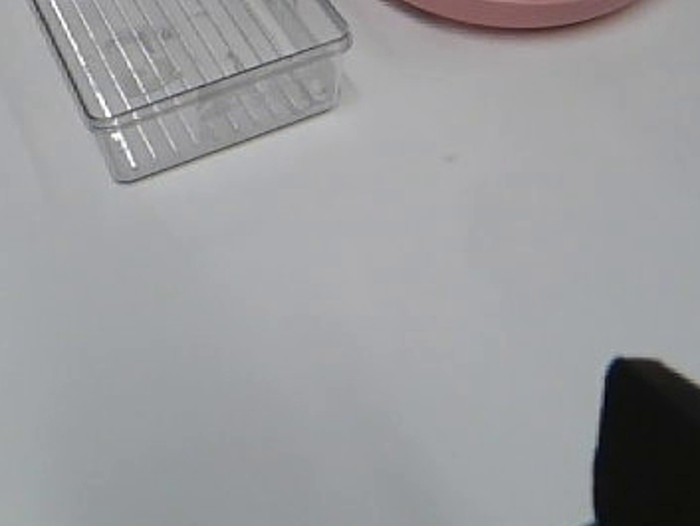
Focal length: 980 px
If I'm looking through this camera, how far away is point (669, 324) in millimetres? ~421 mm.
I wonder if point (466, 513) is further away from the camera than point (320, 86). No.
Quick one: depth of point (88, 40) in millimetres? ~520 mm.
What depth would a depth sensor at the camera report for point (82, 390) in millimetres? ~395 mm.
